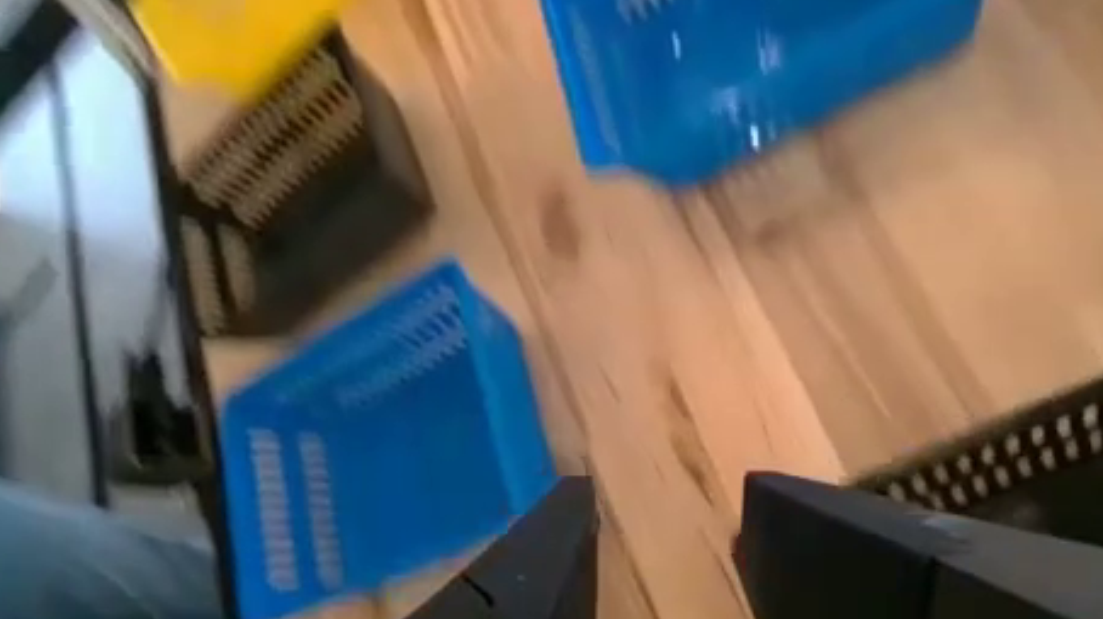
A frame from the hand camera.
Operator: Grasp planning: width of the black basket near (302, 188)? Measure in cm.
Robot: I'd say 11.0 centimetres.
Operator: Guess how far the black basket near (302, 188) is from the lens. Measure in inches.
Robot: The depth is 18.2 inches.
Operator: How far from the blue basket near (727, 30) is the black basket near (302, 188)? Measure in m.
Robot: Just about 0.263 metres.
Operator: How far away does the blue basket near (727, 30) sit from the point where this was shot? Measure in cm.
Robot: It's roughly 33.9 centimetres from the lens.
